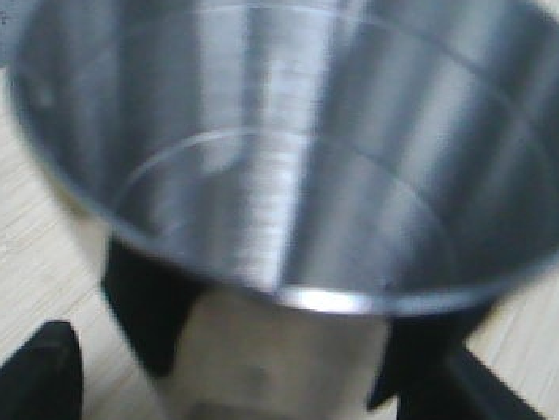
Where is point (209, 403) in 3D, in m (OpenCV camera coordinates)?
(-0.006, 0.016, 0.067)

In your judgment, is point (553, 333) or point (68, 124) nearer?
point (68, 124)

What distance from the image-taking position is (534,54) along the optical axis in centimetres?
7.0

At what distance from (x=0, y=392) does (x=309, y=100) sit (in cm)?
4.8

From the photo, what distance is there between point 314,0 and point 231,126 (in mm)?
18

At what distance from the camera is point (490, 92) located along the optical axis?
75 millimetres

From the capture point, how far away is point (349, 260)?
98 millimetres

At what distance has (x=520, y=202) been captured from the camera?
70 mm

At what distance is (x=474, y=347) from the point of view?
188mm

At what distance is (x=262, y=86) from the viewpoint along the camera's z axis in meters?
0.087

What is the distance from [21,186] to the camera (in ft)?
0.666

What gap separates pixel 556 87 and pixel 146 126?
0.041 meters

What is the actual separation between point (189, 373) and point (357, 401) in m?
0.014

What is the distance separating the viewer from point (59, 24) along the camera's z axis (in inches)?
2.58

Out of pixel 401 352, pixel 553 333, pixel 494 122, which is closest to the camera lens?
pixel 401 352

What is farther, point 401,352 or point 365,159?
point 365,159

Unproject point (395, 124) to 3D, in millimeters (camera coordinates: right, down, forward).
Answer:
(13, -9, 85)

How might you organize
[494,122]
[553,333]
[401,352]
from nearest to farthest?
[401,352]
[494,122]
[553,333]

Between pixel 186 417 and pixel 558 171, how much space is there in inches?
1.57

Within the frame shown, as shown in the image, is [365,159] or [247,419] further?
[365,159]

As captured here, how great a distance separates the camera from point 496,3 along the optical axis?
0.236 feet

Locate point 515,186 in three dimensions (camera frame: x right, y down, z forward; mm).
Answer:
(21, -2, 72)

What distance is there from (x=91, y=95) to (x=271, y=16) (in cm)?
2.1
